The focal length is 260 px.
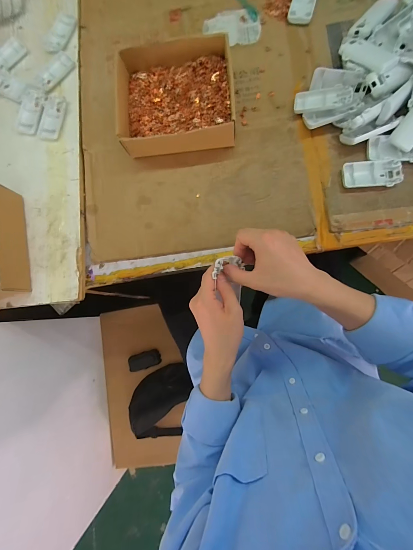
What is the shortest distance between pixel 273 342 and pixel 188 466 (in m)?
0.237

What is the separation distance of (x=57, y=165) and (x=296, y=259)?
50.8 cm

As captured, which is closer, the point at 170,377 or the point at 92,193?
the point at 92,193

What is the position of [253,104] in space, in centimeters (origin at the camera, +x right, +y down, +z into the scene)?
(9.0, -32.9, 50.0)

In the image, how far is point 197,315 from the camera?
361 millimetres

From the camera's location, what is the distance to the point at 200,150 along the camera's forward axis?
485 mm

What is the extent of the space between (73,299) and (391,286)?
3.438 ft

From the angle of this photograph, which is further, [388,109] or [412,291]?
[412,291]

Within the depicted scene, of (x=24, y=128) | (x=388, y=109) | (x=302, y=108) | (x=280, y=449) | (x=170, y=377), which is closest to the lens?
(x=280, y=449)

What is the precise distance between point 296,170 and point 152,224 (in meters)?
0.286

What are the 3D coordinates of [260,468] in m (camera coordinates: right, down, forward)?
(0.063, 0.228, 0.305)

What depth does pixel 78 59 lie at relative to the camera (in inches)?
22.06

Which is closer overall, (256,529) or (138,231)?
(256,529)

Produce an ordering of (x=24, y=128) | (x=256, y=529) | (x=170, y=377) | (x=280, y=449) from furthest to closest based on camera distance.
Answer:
(x=170, y=377) > (x=24, y=128) > (x=280, y=449) > (x=256, y=529)

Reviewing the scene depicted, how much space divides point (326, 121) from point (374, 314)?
1.124 ft

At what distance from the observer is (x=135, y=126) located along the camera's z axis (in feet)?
1.626

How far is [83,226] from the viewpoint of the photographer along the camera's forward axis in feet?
1.687

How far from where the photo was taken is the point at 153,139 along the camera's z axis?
467 millimetres

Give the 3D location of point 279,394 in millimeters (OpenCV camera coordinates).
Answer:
(124, 201, 435)

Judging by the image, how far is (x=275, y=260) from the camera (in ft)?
1.057

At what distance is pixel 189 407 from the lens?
0.395 meters

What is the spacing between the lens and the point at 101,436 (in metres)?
0.794

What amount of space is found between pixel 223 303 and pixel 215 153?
30.2cm
